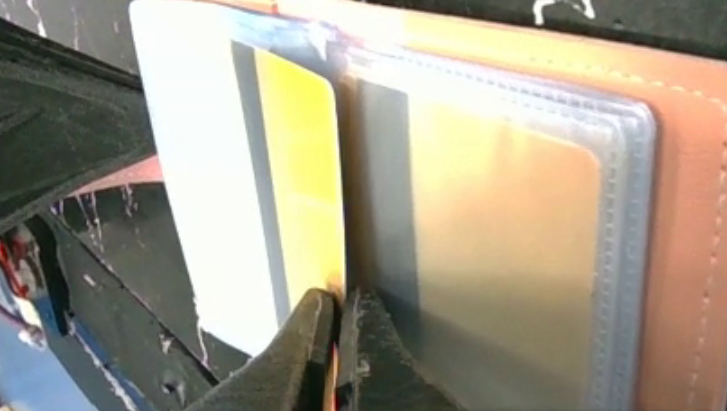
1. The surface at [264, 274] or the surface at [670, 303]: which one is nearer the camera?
The surface at [670, 303]
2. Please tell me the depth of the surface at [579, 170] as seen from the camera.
Approximately 10 cm
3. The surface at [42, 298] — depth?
Approximately 41 cm
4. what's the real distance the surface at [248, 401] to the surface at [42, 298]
Approximately 36 cm
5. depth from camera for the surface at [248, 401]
Approximately 9 cm
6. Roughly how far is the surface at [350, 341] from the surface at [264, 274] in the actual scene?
Approximately 7 cm
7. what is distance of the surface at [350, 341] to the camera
Approximately 11 cm
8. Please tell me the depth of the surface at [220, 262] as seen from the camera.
Approximately 19 cm
